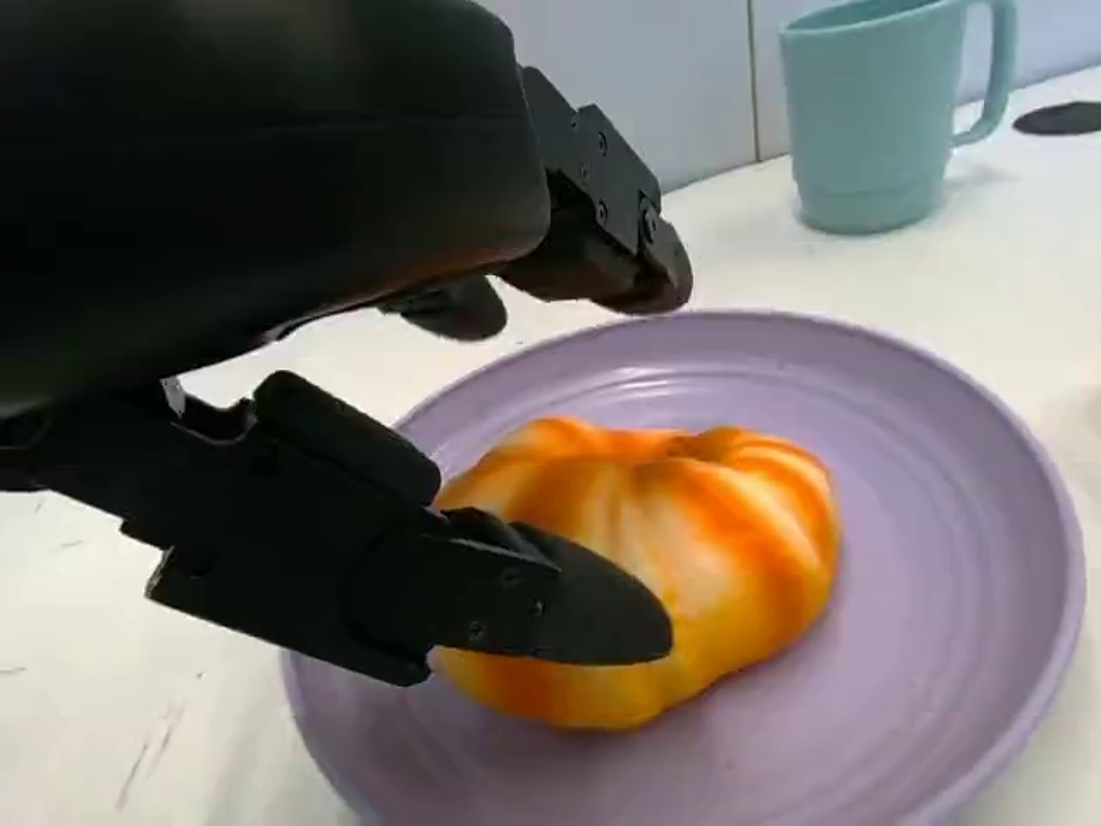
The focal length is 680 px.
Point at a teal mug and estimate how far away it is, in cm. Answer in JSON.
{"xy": [886, 105], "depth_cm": 28.6}
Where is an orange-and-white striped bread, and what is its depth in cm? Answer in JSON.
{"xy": [663, 549], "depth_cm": 14.2}
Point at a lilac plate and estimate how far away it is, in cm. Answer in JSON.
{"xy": [964, 585], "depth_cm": 15.5}
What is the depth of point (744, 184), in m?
0.417
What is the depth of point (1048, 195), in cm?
31.5
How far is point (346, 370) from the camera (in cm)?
33.8
